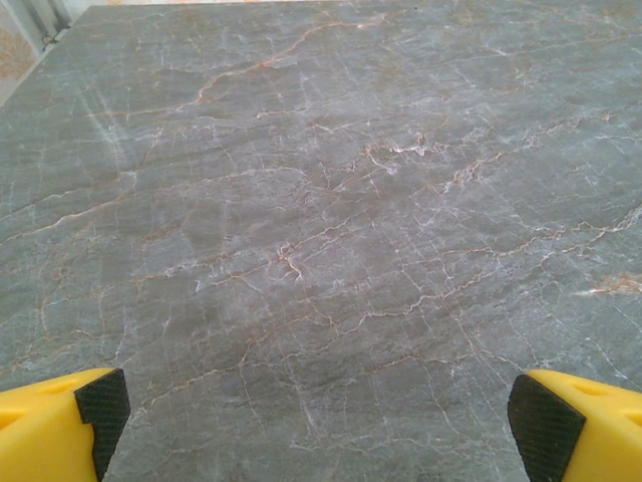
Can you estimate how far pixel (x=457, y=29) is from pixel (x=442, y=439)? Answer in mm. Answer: 321 millimetres
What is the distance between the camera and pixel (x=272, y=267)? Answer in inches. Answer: 7.6 inches
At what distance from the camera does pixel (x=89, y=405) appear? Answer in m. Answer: 0.080 metres
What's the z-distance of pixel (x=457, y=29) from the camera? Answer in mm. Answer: 330 millimetres
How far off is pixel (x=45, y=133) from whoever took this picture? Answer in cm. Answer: 26.7 centimetres
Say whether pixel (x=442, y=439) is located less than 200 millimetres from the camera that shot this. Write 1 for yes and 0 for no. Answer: 1
